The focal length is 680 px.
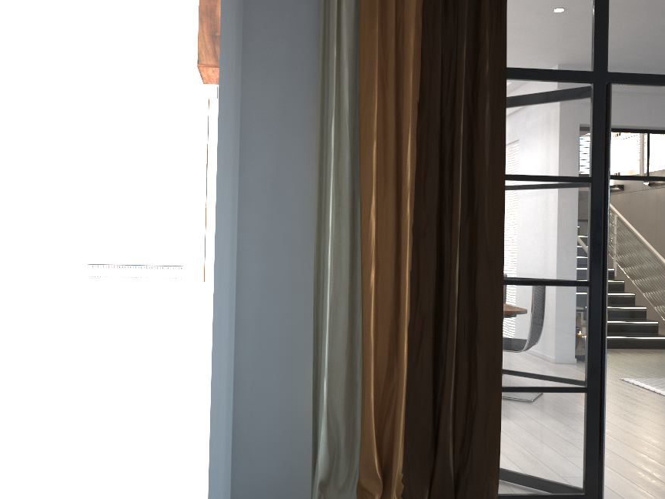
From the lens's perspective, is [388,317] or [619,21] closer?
[388,317]

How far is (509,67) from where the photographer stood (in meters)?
3.35

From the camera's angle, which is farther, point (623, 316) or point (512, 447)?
point (623, 316)

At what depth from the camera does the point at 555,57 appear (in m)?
3.38

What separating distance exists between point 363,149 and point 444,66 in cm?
53

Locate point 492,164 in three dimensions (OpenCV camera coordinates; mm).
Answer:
(691, -369, 2966)

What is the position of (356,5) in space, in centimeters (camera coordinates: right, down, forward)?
(11, -108, 302)

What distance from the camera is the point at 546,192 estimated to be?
3.38 m

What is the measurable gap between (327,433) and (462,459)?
587 mm

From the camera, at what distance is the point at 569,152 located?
339cm

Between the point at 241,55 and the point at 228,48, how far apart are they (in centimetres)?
112

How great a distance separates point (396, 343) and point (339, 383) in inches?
12.1

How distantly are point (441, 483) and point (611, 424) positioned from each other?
2660mm

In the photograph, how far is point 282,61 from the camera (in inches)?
119

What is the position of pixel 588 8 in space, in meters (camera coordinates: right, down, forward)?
(1.27, -1.20, 3.40)

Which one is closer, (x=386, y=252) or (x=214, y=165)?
(x=386, y=252)

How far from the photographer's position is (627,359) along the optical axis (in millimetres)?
8177

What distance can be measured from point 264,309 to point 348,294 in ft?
1.24

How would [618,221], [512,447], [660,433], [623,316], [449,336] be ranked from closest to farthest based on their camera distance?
1. [449,336]
2. [512,447]
3. [660,433]
4. [623,316]
5. [618,221]

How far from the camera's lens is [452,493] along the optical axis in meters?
2.92

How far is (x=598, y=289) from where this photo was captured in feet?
11.2

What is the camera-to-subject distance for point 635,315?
9.68 metres

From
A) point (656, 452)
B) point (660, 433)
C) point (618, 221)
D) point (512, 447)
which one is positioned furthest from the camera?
point (618, 221)
